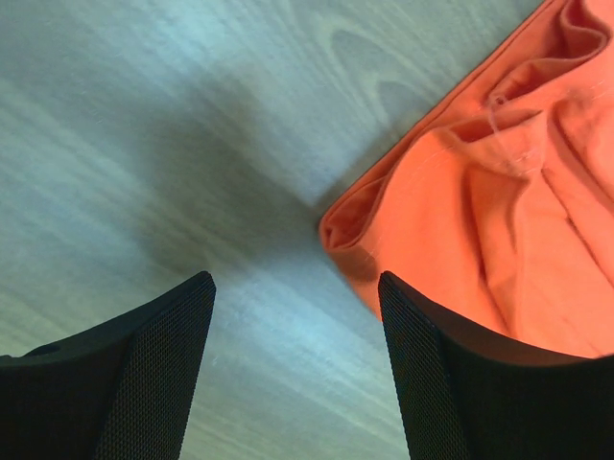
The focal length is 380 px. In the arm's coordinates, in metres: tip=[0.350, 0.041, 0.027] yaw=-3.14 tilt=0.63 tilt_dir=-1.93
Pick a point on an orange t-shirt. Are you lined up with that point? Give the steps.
Orange t-shirt: at (486, 210)
Spot straight below the gripper: (286, 261)
Gap right in the image ≈ 0.088 m
Gap up in the image ≈ 0.021 m
Image right, in the arm's axes = (cos(yaw), sin(yaw)) = (cos(-3.14), sin(-3.14)) = (-1.000, -0.002)
Image up, in the arm's axes = (-sin(yaw), cos(yaw)) = (0.002, -1.000)
Move = gap right * image right + gap up * image up = 0.088 * (-1.000, -0.002) + 0.021 * (0.002, -1.000) = (-0.088, -0.021) m
Goal = tip + move = (0.350, 0.041) + (-0.088, -0.021) = (0.262, 0.020) m
Distance to move = sqrt((-0.088)^2 + (-0.021)^2) = 0.090 m
Lined up (within 0.02 m)? 0.090 >= 0.02, so no
